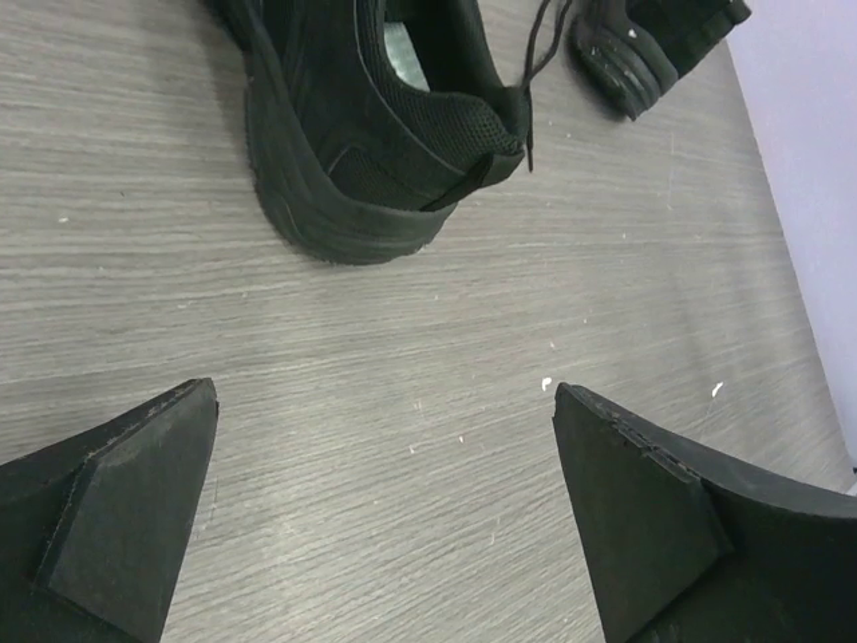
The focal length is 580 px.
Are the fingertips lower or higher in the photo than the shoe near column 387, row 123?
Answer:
lower
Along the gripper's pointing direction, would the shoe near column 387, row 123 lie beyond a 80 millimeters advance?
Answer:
yes
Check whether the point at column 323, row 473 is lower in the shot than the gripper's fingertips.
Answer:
yes
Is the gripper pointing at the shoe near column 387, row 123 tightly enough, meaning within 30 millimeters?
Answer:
yes
